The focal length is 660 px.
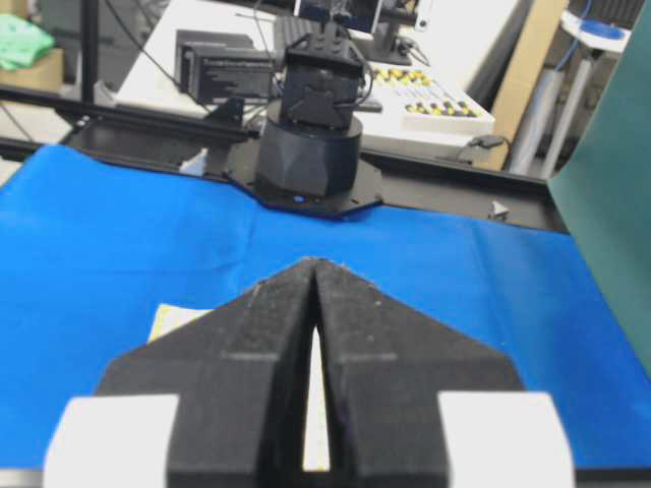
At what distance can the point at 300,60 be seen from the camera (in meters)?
0.68

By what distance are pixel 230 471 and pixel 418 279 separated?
1.997 feet

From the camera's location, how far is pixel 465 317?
62.3cm

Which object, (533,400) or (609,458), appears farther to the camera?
(609,458)

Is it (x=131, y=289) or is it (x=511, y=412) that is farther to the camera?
(x=131, y=289)

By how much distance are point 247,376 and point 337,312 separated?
3.0 cm

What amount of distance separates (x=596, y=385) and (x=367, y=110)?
674 millimetres

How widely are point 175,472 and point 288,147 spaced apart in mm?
671

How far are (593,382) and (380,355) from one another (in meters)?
0.54

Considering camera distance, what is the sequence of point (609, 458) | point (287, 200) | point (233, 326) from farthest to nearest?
point (287, 200), point (609, 458), point (233, 326)

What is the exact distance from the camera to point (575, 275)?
72.6 centimetres

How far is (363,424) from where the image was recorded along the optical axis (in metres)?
0.08

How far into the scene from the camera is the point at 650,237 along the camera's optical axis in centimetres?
58.0

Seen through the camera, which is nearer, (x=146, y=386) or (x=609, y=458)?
(x=146, y=386)

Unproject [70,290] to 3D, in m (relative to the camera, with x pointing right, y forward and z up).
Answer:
(-0.215, 0.567, -0.031)

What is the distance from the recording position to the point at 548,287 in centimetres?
69.5

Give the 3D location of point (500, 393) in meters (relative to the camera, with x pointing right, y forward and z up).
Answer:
(0.021, 0.078, -0.017)

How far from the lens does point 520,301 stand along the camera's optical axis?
0.66m

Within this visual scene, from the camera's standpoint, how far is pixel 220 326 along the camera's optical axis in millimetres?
102

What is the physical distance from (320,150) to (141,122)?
349 millimetres

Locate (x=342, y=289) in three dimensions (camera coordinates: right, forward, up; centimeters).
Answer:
(0.4, 12.5, -0.7)

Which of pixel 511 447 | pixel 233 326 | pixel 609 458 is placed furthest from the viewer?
pixel 609 458

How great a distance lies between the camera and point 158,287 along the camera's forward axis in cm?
59.0
